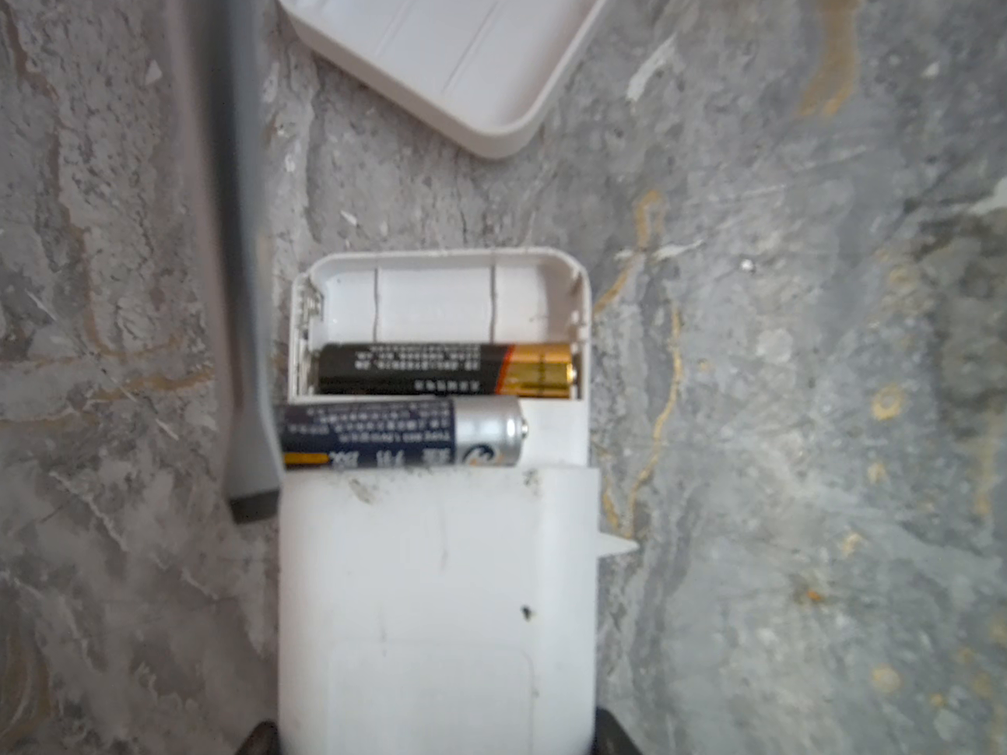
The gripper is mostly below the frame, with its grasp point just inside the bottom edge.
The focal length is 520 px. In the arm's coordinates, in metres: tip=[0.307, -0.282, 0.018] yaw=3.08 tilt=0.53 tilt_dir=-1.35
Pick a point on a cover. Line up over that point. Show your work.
Cover: at (449, 47)
Going straight down, the gripper lands at: (424, 750)
Offset right in the picture ≈ 0.006 m
Offset up in the picture ≈ 0.122 m
Picture right, in the arm's axes = (cos(yaw), sin(yaw)) = (cos(3.08), sin(3.08)) = (-0.998, 0.062)
Picture up, in the arm's axes = (-sin(yaw), cos(yaw)) = (-0.062, -0.998)
Move = offset right × picture right + offset up × picture up = 0.006 × (-0.998, 0.062) + 0.122 × (-0.062, -0.998) = (-0.014, -0.121) m
Target = tip + move = (0.307, -0.282) + (-0.014, -0.121) = (0.293, -0.403) m
Distance to move = √((-0.014)² + (-0.121)²) = 0.122 m
Lined up before moving (within 0.02 m)? 0.122 ≥ 0.02, so no
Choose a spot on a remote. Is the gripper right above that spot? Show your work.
Remote: at (436, 651)
Going straight down, the gripper lands at: (424, 750)
Offset right in the picture ≈ 0.004 m
Offset up in the picture ≈ 0.020 m
Picture right, in the arm's axes = (cos(yaw), sin(yaw)) = (cos(3.08), sin(3.08)) = (-0.998, 0.062)
Picture up, in the arm's axes = (-sin(yaw), cos(yaw)) = (-0.062, -0.998)
Move = offset right × picture right + offset up × picture up = 0.004 × (-0.998, 0.062) + 0.020 × (-0.062, -0.998) = (-0.005, -0.020) m
Target = tip + move = (0.307, -0.282) + (-0.005, -0.020) = (0.302, -0.302) m
Distance to move = √((-0.005)² + (-0.020)²) = 0.021 m
Lined up (within 0.02 m)? 0.021 ≥ 0.02, so no
